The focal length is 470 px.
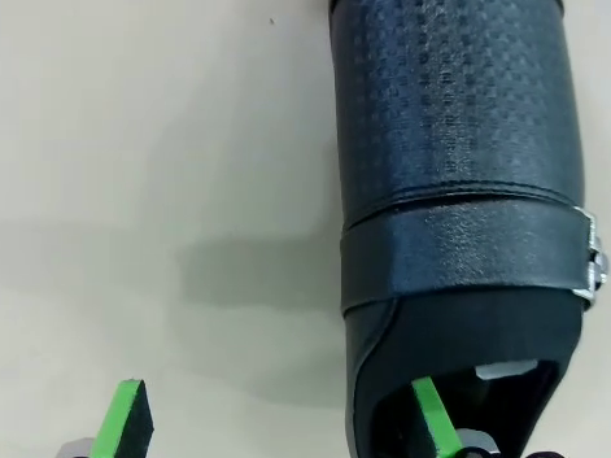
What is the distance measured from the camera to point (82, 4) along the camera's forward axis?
0.163m

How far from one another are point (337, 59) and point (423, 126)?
43mm

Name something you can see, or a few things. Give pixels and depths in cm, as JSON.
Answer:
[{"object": "shoe", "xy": [455, 165], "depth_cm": 11.3}]

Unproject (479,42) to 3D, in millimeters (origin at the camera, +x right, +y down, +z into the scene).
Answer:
(47, -50, 115)

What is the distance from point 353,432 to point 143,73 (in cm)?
15.3

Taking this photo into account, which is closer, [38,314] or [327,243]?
[327,243]

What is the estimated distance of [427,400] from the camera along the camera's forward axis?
0.117 m

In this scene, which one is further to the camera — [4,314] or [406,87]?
[4,314]

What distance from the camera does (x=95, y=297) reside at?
217mm

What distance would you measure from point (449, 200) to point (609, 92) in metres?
0.124

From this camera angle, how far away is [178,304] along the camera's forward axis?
0.216 m

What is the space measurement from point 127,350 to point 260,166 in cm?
12.2

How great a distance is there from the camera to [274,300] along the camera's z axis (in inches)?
8.41

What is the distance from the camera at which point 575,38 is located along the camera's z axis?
0.163 meters

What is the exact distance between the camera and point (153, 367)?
0.764 feet

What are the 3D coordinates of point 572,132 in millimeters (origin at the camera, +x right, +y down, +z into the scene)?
(80, -29, 123)

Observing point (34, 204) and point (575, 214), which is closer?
point (575, 214)

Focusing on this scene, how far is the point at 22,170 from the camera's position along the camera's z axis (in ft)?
0.626
